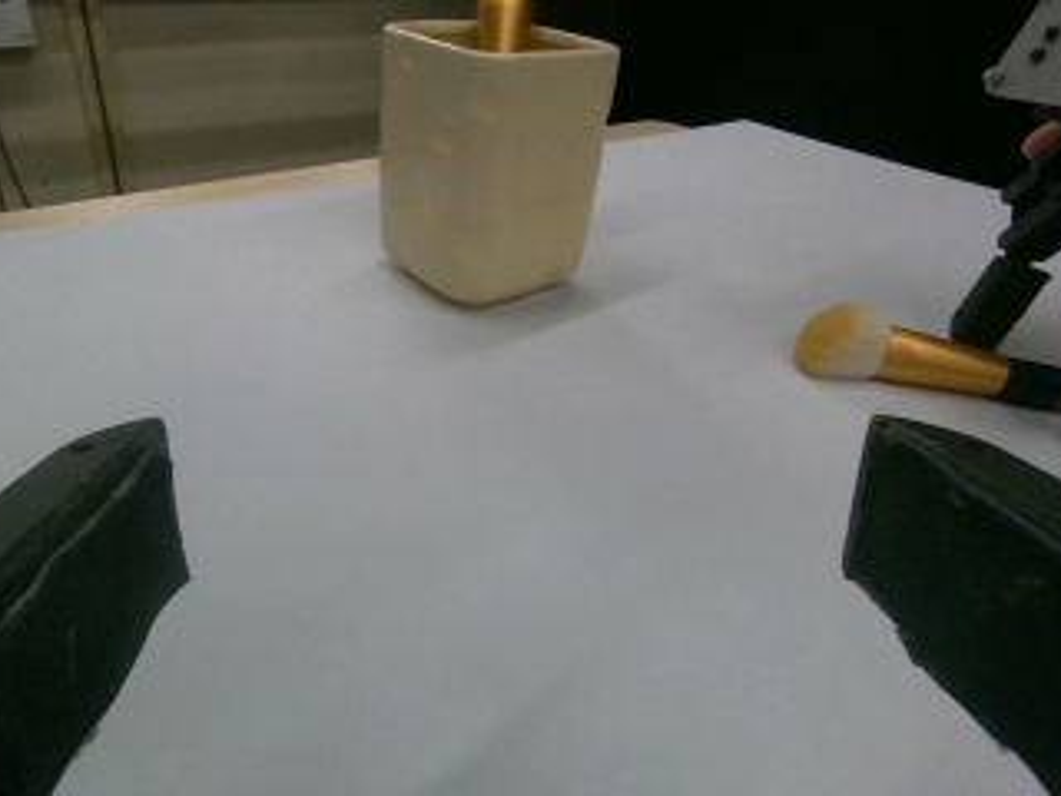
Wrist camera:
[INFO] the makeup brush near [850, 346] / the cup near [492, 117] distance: 17 centimetres.
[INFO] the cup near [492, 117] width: 10 centimetres.
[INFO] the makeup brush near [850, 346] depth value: 29 centimetres.
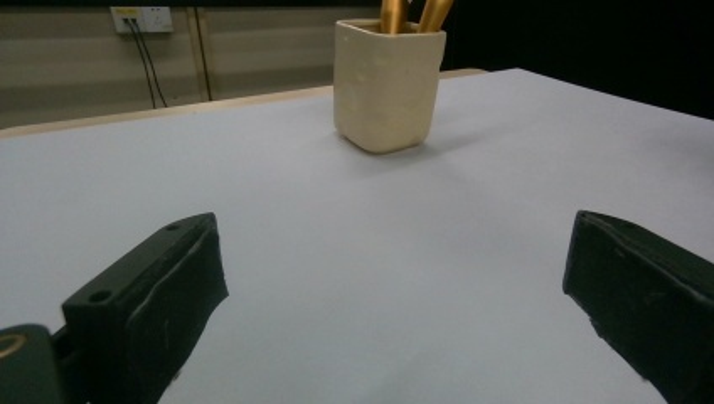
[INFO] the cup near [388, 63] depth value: 30 centimetres.
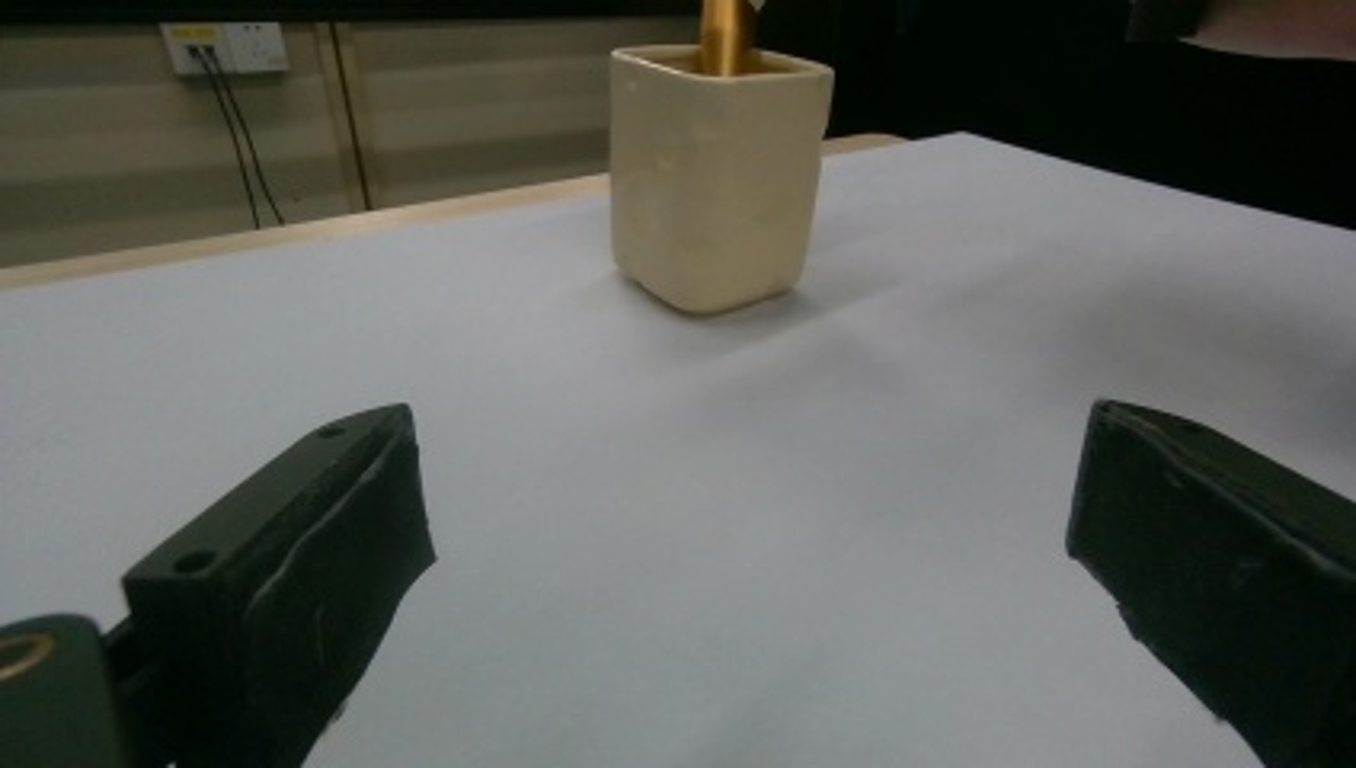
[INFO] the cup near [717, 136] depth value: 28 centimetres.
